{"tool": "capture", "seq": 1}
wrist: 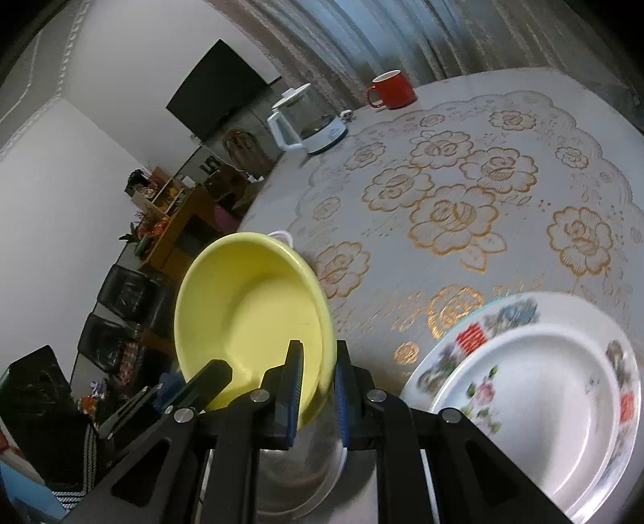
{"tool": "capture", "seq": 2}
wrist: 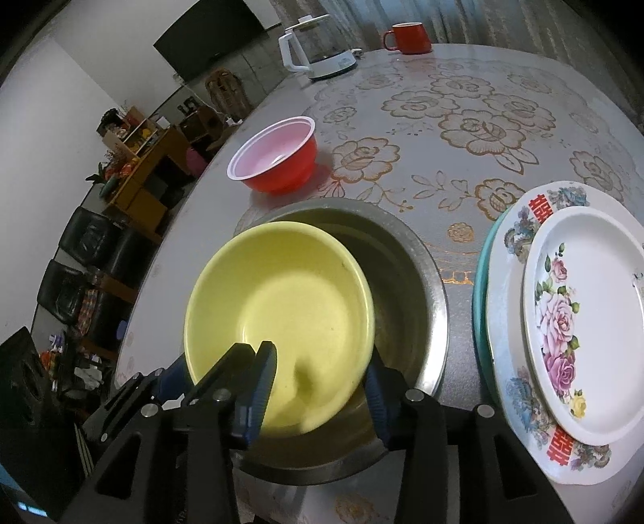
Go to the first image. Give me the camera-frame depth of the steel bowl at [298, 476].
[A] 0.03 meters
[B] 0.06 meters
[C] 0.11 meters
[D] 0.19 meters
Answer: D
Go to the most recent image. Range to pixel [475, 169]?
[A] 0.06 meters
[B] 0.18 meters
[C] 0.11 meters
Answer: B
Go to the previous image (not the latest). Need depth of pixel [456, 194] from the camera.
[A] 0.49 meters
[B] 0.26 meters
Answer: B
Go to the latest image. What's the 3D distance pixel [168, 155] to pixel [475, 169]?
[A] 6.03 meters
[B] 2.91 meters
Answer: B
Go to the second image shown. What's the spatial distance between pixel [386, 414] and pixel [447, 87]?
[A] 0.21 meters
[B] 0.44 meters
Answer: B
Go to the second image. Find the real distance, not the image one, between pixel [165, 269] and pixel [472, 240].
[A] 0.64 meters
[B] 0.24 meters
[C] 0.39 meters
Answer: C
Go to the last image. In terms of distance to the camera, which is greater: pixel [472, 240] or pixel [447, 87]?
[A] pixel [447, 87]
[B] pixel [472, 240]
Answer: A
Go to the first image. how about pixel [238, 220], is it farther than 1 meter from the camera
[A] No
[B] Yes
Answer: B
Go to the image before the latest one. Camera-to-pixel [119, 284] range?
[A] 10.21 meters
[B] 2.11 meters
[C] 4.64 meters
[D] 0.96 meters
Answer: B
